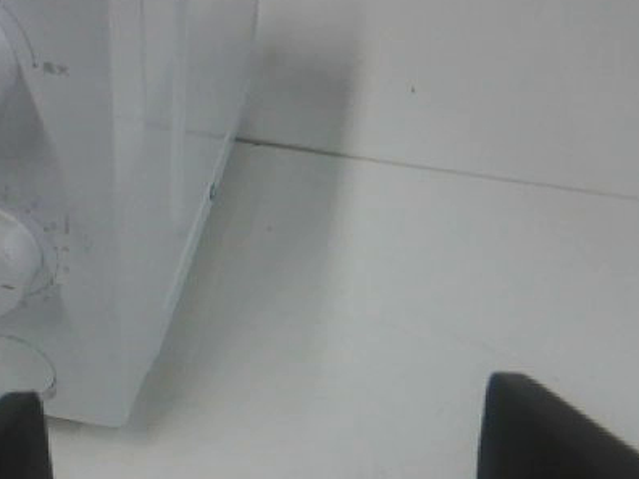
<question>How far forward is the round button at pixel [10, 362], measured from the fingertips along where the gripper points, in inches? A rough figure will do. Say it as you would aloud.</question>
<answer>Seven inches</answer>
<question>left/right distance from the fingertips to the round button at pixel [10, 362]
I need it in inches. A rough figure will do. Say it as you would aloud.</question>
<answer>Left: three inches</answer>
